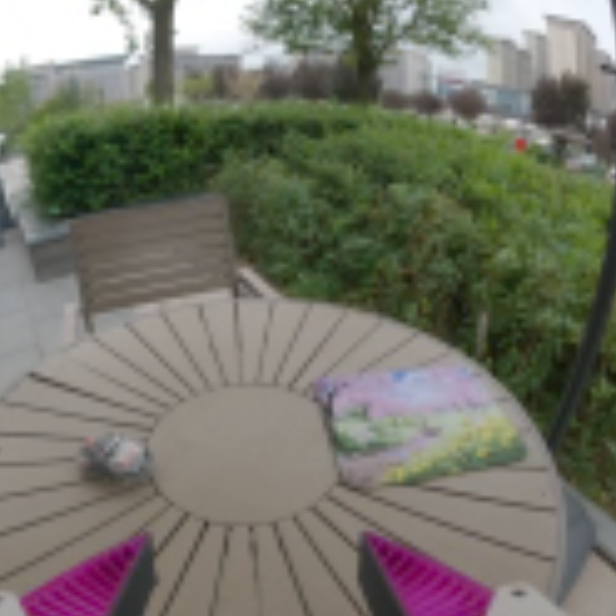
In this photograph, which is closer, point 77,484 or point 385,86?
point 77,484

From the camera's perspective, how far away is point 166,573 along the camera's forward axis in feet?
1.15

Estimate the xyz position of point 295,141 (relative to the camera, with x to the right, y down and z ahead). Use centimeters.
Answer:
(-7.2, -137.0, 338.2)

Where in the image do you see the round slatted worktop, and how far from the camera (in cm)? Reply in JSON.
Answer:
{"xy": [250, 568], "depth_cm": 36.9}

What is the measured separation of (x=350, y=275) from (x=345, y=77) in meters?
4.71

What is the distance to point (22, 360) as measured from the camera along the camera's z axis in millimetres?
2024

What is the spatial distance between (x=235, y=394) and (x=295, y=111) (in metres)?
3.98

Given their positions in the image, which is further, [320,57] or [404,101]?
[404,101]

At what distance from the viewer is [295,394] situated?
0.63m

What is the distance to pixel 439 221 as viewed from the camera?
2.14 meters

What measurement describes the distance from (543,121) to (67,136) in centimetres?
600.9

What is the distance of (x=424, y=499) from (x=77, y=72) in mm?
5788

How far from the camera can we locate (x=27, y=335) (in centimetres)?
225.8

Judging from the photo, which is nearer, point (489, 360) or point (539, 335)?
point (539, 335)

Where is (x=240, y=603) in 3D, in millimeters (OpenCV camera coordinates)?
(-57, 271, 331)

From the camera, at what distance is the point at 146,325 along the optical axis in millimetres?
799

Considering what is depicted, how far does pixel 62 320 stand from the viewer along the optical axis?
7.971ft

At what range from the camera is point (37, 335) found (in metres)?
2.27
